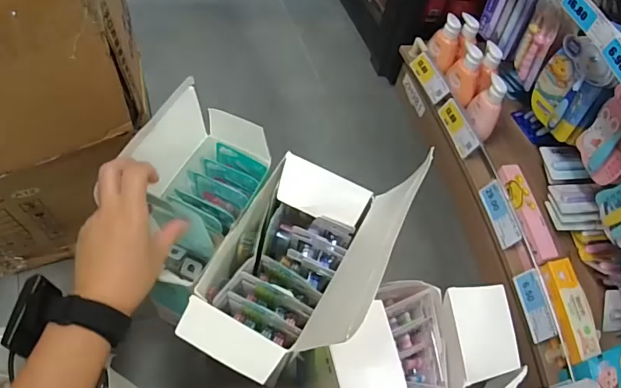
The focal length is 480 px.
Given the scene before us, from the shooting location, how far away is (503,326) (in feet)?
1.448

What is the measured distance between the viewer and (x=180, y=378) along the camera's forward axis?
0.675 meters

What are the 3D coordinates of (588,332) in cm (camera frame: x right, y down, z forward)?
(39.7, 16.8, 57.3)

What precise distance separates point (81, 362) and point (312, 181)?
0.324m

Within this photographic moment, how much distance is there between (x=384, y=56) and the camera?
97.0cm

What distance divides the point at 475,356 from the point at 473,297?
6.1cm

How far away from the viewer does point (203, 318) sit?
1.395 feet

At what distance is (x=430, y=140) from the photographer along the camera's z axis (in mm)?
884

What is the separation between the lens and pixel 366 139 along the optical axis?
35.32 inches

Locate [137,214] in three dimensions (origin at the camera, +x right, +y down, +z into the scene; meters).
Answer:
(-0.141, 0.014, 0.374)

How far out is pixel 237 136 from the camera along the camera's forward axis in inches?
21.67

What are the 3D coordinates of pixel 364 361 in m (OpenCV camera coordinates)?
(0.052, 0.153, 0.424)

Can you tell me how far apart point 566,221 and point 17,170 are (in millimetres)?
783

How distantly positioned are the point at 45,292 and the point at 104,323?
0.211 feet

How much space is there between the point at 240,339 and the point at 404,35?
685 millimetres

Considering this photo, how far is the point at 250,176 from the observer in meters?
0.579

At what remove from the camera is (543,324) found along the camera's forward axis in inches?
23.98
